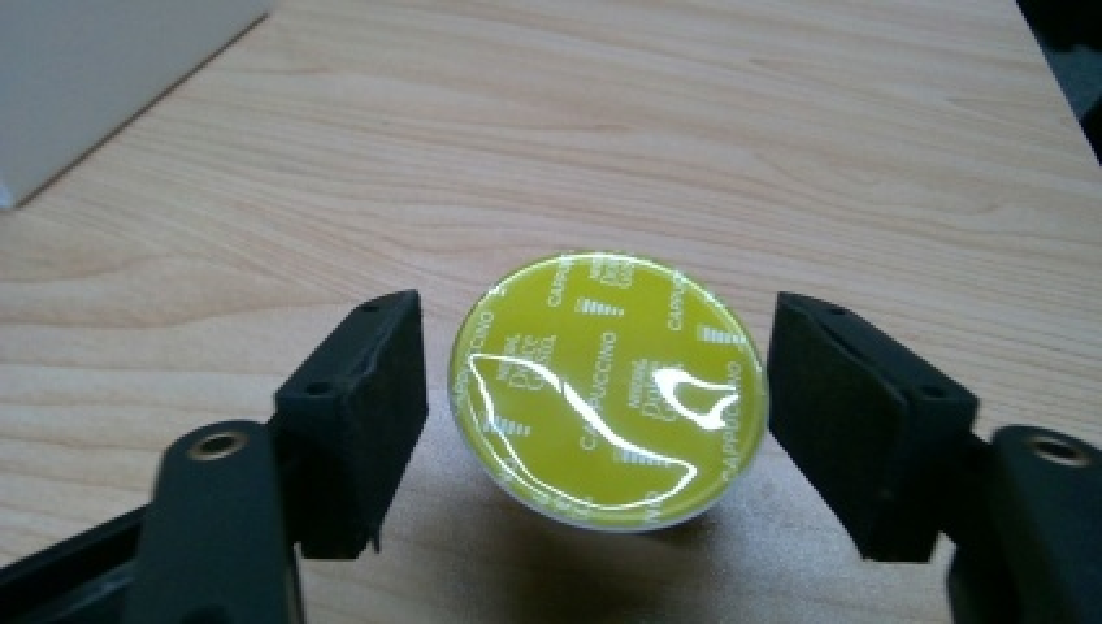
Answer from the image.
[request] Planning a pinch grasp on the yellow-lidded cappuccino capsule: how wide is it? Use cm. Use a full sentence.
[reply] The span of the yellow-lidded cappuccino capsule from edge to edge is 4.9 centimetres.
